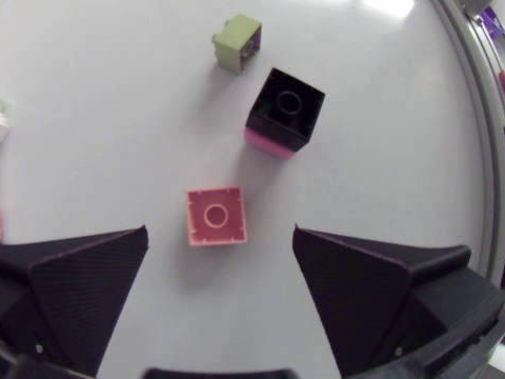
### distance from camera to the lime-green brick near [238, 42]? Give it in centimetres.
It's about 13.5 centimetres away.

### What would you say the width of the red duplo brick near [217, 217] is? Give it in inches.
Probably around 1.3 inches.

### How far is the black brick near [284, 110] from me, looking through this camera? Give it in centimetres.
Roughly 11.1 centimetres.

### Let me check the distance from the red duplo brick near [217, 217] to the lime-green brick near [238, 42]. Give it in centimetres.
It's about 10.8 centimetres.

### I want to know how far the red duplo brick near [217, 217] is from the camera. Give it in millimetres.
Looks like 132 millimetres.

